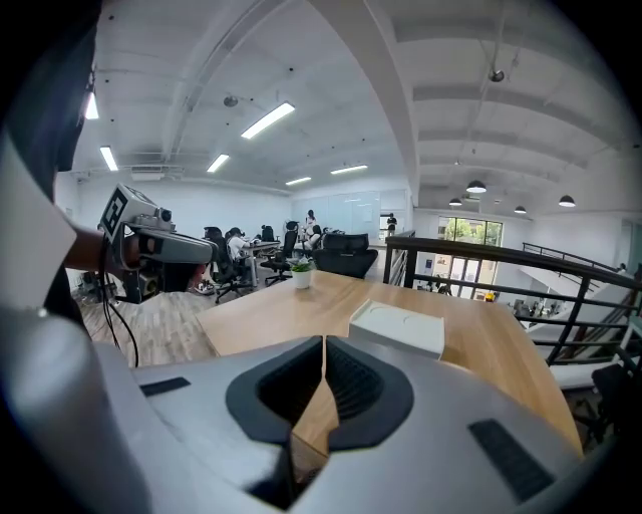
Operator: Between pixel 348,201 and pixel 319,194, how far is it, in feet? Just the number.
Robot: 4.6
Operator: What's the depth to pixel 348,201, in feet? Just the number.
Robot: 17.8
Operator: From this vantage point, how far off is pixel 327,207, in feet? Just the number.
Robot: 19.4
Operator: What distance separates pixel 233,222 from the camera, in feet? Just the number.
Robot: 17.0
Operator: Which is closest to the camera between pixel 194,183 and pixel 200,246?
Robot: pixel 200,246
